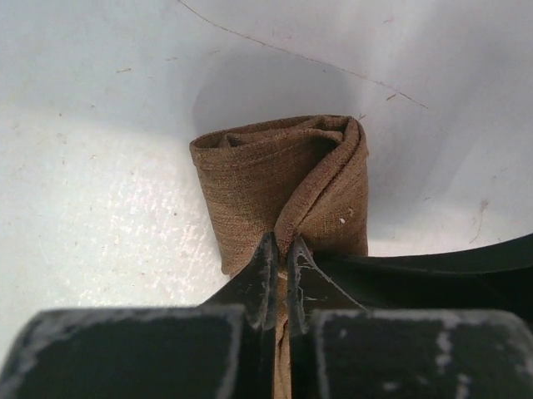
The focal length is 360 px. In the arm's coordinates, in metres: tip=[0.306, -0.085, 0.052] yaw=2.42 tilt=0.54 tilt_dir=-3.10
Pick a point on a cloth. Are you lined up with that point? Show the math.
Cloth: pixel (281, 168)
Spot straight below the gripper: (273, 226)
Offset right in the picture ≈ 0.005 m
Offset up in the picture ≈ 0.026 m
Picture right, in the arm's axes = (cos(yaw), sin(yaw)) = (cos(2.42), sin(2.42)) = (-0.751, 0.661)
Picture up, in the arm's axes = (-sin(yaw), cos(yaw)) = (-0.661, -0.751)
Move = offset right · picture right + offset up · picture up = 0.005 · (-0.751, 0.661) + 0.026 · (-0.661, -0.751) = (-0.021, -0.016) m
Goal = tip + move = (0.306, -0.085) + (-0.021, -0.016) = (0.285, -0.101) m
Length of the move = √((-0.021)² + (-0.016)²) = 0.026 m
Lined up (within 0.02 m)? 0.026 ≥ 0.02, so no
